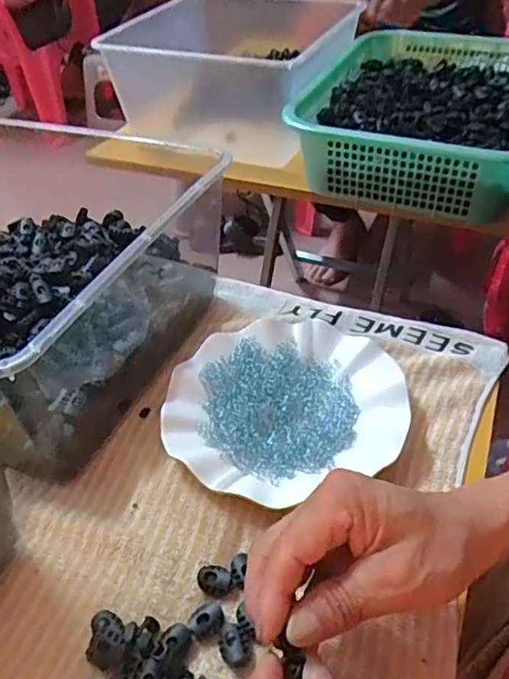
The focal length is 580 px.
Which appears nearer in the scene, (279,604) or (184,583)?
(279,604)

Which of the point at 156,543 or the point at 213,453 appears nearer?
the point at 156,543

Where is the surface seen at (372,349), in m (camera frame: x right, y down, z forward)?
(0.098, 0.008, 0.484)

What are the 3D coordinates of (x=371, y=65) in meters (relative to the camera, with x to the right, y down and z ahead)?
(0.164, -0.385, 0.838)

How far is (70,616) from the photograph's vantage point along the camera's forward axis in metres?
0.35

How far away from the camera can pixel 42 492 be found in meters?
0.41

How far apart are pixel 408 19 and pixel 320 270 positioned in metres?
0.54

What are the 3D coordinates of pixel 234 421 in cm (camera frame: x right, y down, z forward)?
(-1.6, 6.3, 44.1)

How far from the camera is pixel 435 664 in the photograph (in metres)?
0.32

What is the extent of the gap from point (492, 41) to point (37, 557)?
2.937ft

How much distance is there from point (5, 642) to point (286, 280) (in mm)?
1172

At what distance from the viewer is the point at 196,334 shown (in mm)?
536

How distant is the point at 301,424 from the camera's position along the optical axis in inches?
17.30

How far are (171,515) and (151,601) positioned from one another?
6.2 centimetres

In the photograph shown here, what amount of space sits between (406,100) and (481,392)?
0.46 metres

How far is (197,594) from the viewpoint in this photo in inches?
14.12

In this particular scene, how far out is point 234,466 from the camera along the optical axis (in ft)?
1.35

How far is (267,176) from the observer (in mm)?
768

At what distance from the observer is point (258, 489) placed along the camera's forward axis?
39.0 cm

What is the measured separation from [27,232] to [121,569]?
0.33m

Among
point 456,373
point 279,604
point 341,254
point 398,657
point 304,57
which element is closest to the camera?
point 279,604

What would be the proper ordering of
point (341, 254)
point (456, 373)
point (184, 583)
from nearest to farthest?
point (184, 583) < point (456, 373) < point (341, 254)

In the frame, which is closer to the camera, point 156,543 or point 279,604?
point 279,604
